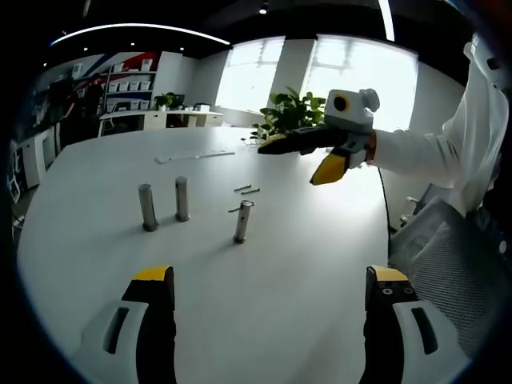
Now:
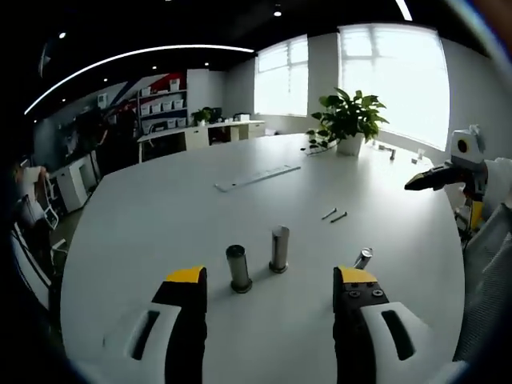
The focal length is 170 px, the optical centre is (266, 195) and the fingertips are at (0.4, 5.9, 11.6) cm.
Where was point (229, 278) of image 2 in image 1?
[141, 221]
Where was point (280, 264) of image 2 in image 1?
[182, 212]
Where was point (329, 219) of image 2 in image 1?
[240, 191]
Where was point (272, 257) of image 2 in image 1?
[176, 205]
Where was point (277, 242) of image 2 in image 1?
[178, 189]
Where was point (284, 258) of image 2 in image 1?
[185, 206]
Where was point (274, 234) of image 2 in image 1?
[176, 181]
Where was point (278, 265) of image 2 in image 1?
[181, 213]
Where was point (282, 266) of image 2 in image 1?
[184, 215]
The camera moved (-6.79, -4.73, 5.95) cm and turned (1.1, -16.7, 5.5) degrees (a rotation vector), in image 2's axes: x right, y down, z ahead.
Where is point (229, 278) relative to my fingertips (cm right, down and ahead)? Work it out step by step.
In image 1: (141, 221)
Lens distortion: large, but it mostly cancels out here
Without the rotation = (141, 221) rotated by (-1.1, 16.7, -5.5) degrees = (208, 228)
Parallax in y = 228 - 278 = -50 px
Pixels from centre = 228 - 195 = 33 px
Depth = (focal length · move down - pixels from centre · move ahead) / parallax = (170 · (-4.73) - 33 · 5.95) / (-50) = (-804.1 - 196.35) / (-50) = -1000.45 / (-50) = 20.0 cm
Right of the camera ≈ -4.9 cm
Down from the camera ≈ 10.9 cm
From the fingertips = (right, down, depth) - fingertips = (-4.9, 10.9, 20.0) - (0.4, 5.9, 11.6) = (-5.3, 5.0, 8.4) cm
Between the fingers? no
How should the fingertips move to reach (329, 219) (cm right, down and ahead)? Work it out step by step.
In image 1: (240, 191)
Lens distortion: too large to triangulate
Depth ≈ 30.9 cm
Right of the camera ≈ 12.0 cm
Down from the camera ≈ 4.6 cm
From the fingertips = (right, down, depth) - fingertips = (12.0, 4.6, 30.9) - (0.4, 5.9, 11.6) = (11.6, -1.3, 19.3) cm
Between the fingers? no
